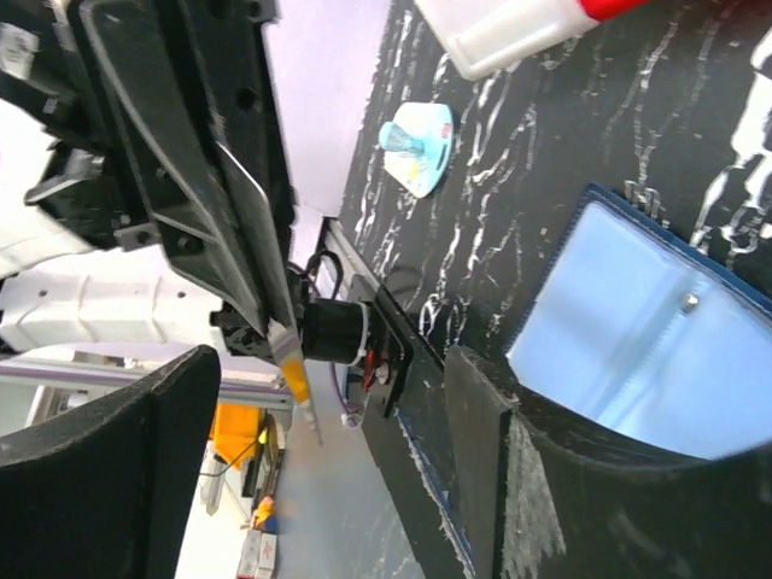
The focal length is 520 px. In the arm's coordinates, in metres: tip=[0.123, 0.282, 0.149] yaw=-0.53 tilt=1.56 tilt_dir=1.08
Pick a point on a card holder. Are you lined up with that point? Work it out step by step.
Card holder: pixel (654, 344)
Spot straight below the gripper: (671, 410)
Gap right in the image: about 0.001 m
Gap up in the image: about 0.027 m
Image right, in the arm's axes = (cos(yaw), sin(yaw)) = (cos(-0.53), sin(-0.53)) = (0.863, -0.506)
Image up, in the arm's axes = (-sin(yaw), cos(yaw)) = (0.506, 0.863)
Move = gap right * image right + gap up * image up = 0.001 * (0.863, -0.506) + 0.027 * (0.506, 0.863) = (0.015, 0.023) m
Target = tip + move = (0.123, 0.282) + (0.015, 0.023) = (0.138, 0.305) m
Length of the move = sqrt(0.015^2 + 0.023^2) = 0.027 m
Lined up (within 0.02 m)? 0.027 >= 0.02, so no
